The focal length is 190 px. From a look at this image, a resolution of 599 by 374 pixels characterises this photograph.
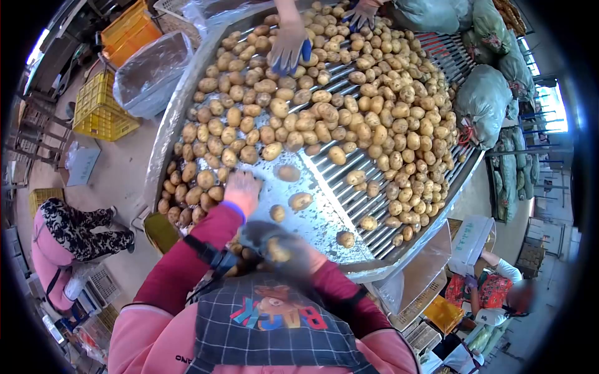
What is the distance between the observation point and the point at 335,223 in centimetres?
55.3

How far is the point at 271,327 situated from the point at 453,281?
157.5cm

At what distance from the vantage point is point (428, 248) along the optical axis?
714 mm

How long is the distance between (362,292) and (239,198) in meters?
0.35

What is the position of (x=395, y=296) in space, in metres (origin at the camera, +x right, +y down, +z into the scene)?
(0.397, 0.440, 0.572)

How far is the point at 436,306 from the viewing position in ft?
3.90

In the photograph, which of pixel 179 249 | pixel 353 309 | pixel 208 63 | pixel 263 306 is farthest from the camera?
pixel 208 63

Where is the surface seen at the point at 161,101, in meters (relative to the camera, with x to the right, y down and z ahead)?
(-0.608, -0.380, 0.670)

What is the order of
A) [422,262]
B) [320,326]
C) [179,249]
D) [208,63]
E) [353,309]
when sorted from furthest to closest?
1. [422,262]
2. [208,63]
3. [353,309]
4. [179,249]
5. [320,326]

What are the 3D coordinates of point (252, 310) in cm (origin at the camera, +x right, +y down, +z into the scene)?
(-6.0, 18.5, 23.0)

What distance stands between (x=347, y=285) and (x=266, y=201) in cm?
30.7

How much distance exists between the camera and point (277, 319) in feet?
0.73

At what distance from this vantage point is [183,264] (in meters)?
0.29

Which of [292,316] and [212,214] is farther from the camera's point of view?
[212,214]

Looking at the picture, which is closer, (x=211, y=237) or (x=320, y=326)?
(x=320, y=326)

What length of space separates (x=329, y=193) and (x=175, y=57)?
104.8cm

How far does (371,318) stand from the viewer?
300 mm

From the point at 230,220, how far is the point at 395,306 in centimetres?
68.5

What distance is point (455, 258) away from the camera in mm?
896

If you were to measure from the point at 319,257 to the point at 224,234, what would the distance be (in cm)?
22.4

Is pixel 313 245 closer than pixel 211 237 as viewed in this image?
No

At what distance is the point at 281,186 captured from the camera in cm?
53.1

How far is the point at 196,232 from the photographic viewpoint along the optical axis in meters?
0.33
